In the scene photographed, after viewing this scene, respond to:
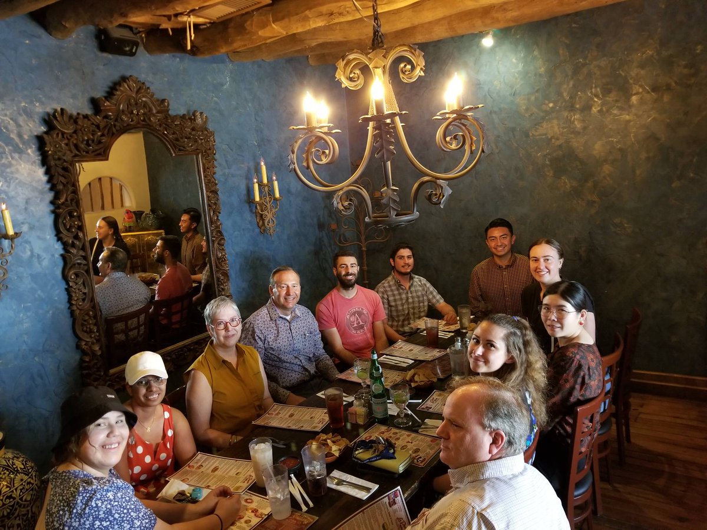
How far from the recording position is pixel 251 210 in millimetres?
4547

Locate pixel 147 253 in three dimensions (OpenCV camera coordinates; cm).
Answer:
(-147, -8, 363)

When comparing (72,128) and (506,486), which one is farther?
(72,128)

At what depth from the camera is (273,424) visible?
8.07ft

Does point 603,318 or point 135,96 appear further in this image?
point 603,318

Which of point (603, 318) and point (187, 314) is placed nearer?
point (187, 314)

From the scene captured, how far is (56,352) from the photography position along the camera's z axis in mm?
3135

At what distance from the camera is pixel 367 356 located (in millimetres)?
3930

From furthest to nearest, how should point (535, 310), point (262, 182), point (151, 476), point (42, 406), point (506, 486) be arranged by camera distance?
point (262, 182) → point (535, 310) → point (42, 406) → point (151, 476) → point (506, 486)

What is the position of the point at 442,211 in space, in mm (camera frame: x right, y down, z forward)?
(919, -559, 5277)

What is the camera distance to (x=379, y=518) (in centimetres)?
175

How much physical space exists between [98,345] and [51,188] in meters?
1.02

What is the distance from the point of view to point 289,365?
349 centimetres

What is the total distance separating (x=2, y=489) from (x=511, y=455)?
215cm

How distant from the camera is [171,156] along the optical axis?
3.77 meters

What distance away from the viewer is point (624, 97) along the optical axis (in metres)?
4.23

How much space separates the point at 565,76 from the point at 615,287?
190cm

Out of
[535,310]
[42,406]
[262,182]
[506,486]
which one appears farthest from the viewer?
[262,182]

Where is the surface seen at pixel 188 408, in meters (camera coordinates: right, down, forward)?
(-0.86, 0.75, 2.67)

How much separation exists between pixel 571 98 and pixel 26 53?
4085 millimetres

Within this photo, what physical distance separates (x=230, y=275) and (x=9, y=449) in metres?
2.03

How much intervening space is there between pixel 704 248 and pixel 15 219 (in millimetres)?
4950

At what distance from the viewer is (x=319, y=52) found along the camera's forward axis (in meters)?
4.63
